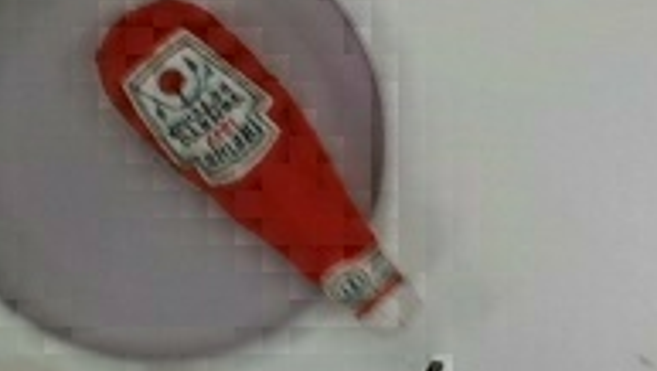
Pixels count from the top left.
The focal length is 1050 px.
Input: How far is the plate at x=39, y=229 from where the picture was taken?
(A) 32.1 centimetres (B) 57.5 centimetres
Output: (B) 57.5 centimetres
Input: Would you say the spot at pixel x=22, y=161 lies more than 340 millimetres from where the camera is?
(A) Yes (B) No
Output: (A) Yes
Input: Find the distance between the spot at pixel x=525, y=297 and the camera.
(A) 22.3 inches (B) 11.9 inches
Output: (A) 22.3 inches
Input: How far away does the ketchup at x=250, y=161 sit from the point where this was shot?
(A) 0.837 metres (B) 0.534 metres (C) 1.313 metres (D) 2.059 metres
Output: (B) 0.534 metres
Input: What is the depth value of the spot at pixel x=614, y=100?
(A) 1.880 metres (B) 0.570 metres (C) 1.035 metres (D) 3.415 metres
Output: (B) 0.570 metres
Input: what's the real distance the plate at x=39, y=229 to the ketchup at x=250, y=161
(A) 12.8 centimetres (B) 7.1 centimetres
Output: (A) 12.8 centimetres
